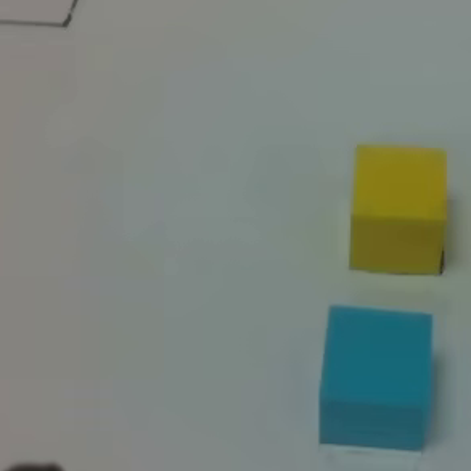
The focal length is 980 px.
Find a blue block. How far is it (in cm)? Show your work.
Pixel: (378, 376)
Opposite edges: (372, 447), (383, 311)
Size in the image = √((383 - 372)² + (447 - 311)²) = 136 px
True size ≈ 5.4 cm
Distance = focal length × true size / size in the image = 980 × 5.4 / 136 = 38.9 cm
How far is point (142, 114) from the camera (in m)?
0.492
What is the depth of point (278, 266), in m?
0.441
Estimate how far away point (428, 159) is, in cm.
43.4
